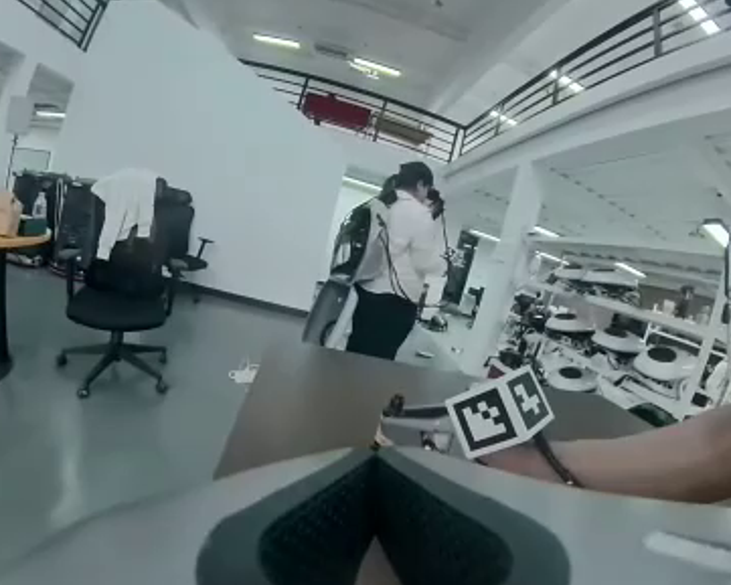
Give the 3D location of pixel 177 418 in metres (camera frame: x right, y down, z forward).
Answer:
(-0.969, 0.640, 1.366)

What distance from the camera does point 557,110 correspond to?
2.261m

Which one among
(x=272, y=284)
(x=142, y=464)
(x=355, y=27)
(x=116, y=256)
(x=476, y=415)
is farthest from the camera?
(x=355, y=27)

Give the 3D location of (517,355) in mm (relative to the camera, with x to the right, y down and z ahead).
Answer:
(1396, 576, 2603)

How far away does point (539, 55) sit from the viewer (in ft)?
13.254

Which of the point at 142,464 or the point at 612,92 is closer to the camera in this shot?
the point at 142,464

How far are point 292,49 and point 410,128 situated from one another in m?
4.435

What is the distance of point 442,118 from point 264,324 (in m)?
4.678

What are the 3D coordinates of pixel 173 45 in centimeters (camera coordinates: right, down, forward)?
(-235.6, -302.9, 279.8)

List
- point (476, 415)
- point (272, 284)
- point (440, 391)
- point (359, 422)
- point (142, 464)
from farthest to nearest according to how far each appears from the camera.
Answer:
point (272, 284) > point (142, 464) > point (440, 391) > point (359, 422) > point (476, 415)

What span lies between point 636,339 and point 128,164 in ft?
17.033

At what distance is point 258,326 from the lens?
300.5 centimetres

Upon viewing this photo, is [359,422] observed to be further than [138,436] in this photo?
No

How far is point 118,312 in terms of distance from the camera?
131.2 cm

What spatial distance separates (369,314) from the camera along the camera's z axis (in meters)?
1.525

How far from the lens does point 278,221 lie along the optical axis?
350.2cm

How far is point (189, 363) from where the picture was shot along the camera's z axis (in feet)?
6.256

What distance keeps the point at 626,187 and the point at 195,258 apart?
499.9cm

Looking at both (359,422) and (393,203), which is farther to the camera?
(393,203)

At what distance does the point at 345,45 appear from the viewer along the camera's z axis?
638.6 centimetres

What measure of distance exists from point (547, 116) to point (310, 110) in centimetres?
388.5

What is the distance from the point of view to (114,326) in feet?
3.943

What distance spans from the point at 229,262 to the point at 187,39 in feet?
9.409
